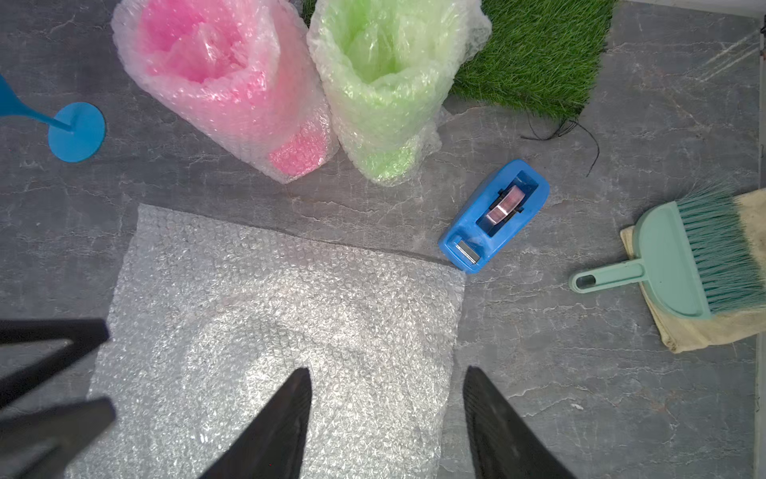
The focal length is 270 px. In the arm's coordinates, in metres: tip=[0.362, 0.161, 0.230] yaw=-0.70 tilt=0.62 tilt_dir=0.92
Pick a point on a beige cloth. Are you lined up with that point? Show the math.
Beige cloth: at (703, 331)
Going straight down, the gripper lands at: (392, 311)
Gap right in the image ≈ 0.333 m
Gap up in the image ≈ -0.014 m
Image right, in the arm's axes = (cos(yaw), sin(yaw)) = (cos(-0.70), sin(-0.70)) = (0.765, -0.644)
Image up, in the arm's axes = (-sin(yaw), cos(yaw)) = (0.644, 0.765)
Move = gap right × image right + gap up × image up = 0.333 × (0.765, -0.644) + (-0.014) × (0.644, 0.765) = (0.246, -0.225) m
Target = tip + move = (0.362, 0.161) + (0.246, -0.225) = (0.608, -0.064) m
Distance to move = √(0.246² + (-0.225)²) = 0.333 m
Lined up (within 0.02 m)? 0.333 ≥ 0.02, so no
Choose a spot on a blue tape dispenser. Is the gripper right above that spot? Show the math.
Blue tape dispenser: at (496, 216)
Going straight down, the gripper lands at: (392, 311)
Gap right in the image ≈ 0.103 m
Gap up in the image ≈ 0.093 m
Image right, in the arm's axes = (cos(yaw), sin(yaw)) = (cos(-0.70), sin(-0.70)) = (0.765, -0.644)
Image up, in the arm's axes = (-sin(yaw), cos(yaw)) = (0.644, 0.765)
Move = gap right × image right + gap up × image up = 0.103 × (0.765, -0.644) + 0.093 × (0.644, 0.765) = (0.139, 0.005) m
Target = tip + move = (0.362, 0.161) + (0.139, 0.005) = (0.501, 0.166) m
Distance to move = √(0.139² + 0.005²) = 0.139 m
Lined up (within 0.02 m)? 0.139 ≥ 0.02, so no
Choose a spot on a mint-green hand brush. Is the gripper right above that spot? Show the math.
Mint-green hand brush: at (696, 256)
Going straight down, the gripper lands at: (392, 311)
Gap right in the image ≈ 0.331 m
Gap up in the image ≈ 0.060 m
Image right, in the arm's axes = (cos(yaw), sin(yaw)) = (cos(-0.70), sin(-0.70)) = (0.765, -0.644)
Image up, in the arm's axes = (-sin(yaw), cos(yaw)) = (0.644, 0.765)
Move = gap right × image right + gap up × image up = 0.331 × (0.765, -0.644) + 0.060 × (0.644, 0.765) = (0.292, -0.167) m
Target = tip + move = (0.362, 0.161) + (0.292, -0.167) = (0.654, -0.006) m
Distance to move = √(0.292² + (-0.167)²) = 0.336 m
Lined up (within 0.02 m)? 0.336 ≥ 0.02, so no
